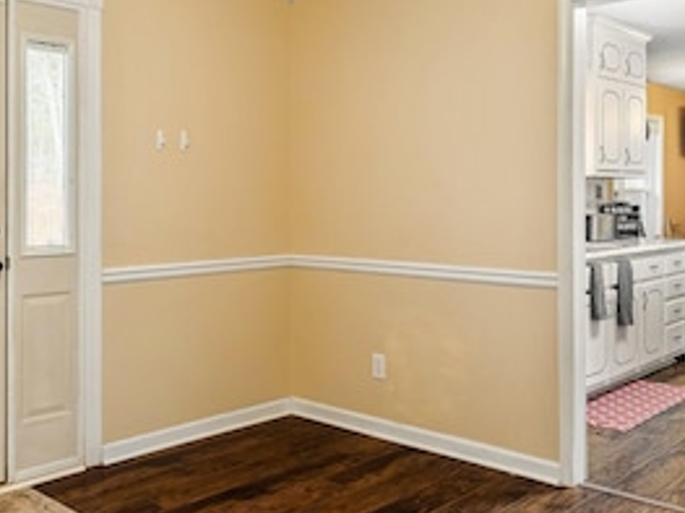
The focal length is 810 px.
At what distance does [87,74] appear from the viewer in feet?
11.9

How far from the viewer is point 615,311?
16.8 ft

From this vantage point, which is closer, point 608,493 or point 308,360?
point 608,493

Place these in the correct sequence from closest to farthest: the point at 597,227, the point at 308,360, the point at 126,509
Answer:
1. the point at 126,509
2. the point at 308,360
3. the point at 597,227

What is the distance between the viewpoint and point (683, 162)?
30.3 ft

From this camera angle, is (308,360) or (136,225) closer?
(136,225)

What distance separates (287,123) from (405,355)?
1.50m

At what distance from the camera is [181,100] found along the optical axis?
402cm

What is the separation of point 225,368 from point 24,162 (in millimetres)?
1512

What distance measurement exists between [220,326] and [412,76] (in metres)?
1.63

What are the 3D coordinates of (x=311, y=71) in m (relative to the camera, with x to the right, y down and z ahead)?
(-0.17, -1.02, 4.47)

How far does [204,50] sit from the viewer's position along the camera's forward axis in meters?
4.13

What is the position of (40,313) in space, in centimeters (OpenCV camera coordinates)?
(-132, 25, 351)

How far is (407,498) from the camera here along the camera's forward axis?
3.34m

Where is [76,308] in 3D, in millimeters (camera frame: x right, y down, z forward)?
(-1201, 236, 3632)

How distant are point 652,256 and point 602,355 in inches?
36.9

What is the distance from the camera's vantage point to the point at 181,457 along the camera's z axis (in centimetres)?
387

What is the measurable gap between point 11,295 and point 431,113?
209 cm

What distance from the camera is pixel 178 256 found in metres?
4.05

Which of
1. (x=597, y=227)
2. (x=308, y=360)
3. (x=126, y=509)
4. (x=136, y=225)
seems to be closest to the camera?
(x=126, y=509)

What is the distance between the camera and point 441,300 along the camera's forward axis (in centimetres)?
394

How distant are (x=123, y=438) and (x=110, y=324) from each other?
1.83 ft

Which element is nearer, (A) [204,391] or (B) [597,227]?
(A) [204,391]
